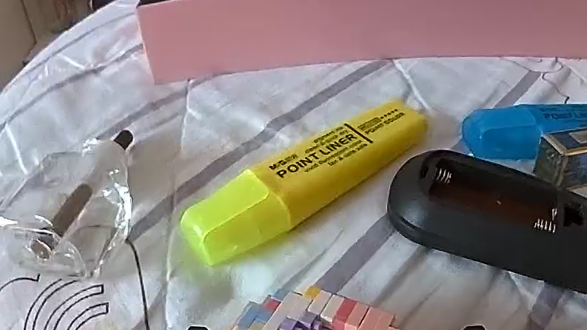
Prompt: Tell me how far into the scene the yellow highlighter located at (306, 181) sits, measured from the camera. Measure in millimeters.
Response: 150 mm

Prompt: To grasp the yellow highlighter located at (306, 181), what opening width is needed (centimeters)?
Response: 2.5 cm

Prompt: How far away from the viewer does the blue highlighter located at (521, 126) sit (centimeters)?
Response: 17.1 cm

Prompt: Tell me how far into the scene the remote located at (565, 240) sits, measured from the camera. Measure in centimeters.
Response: 13.1 cm

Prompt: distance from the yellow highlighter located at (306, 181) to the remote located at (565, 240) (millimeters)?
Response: 87 mm

